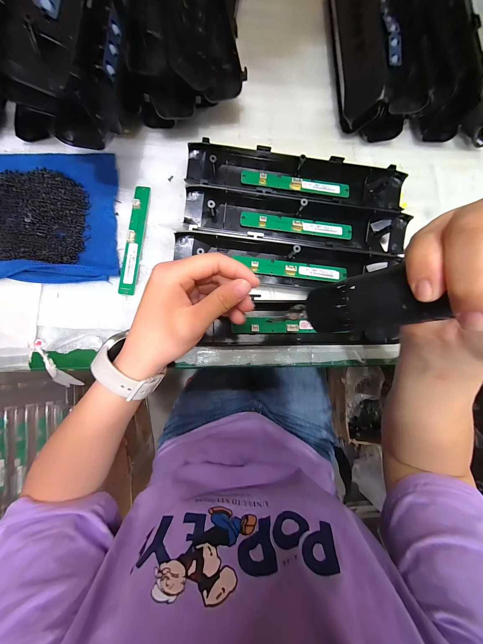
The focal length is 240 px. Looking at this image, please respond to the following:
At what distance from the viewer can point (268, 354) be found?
283mm

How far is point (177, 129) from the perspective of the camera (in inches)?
12.38

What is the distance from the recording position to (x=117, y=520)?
0.904 feet

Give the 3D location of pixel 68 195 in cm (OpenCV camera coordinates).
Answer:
(-20.3, -14.8, 27.7)

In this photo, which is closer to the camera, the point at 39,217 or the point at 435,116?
the point at 39,217

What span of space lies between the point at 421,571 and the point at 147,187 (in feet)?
1.504

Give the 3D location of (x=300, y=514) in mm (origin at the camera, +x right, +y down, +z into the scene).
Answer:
(57, 187, 231)

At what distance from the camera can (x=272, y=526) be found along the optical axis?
0.725 feet

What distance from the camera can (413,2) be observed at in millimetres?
307

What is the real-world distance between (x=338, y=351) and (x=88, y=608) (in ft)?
1.032

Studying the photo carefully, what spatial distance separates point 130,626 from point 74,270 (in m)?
0.307

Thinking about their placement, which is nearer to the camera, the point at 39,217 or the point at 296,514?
the point at 296,514

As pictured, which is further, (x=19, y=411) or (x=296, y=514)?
(x=19, y=411)

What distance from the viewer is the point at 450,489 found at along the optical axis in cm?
23.0

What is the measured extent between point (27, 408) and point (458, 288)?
25.90 inches

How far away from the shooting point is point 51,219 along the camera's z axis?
276 mm

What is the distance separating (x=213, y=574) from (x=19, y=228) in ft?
1.277

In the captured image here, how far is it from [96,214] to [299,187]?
25.1 cm

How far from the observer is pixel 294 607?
0.162m

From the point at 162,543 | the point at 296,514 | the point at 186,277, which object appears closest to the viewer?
the point at 186,277

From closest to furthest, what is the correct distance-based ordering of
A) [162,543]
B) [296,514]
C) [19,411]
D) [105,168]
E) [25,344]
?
[162,543] → [296,514] → [25,344] → [105,168] → [19,411]

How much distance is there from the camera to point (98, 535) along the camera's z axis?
0.768ft

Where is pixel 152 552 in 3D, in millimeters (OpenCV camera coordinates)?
(-75, 194, 199)
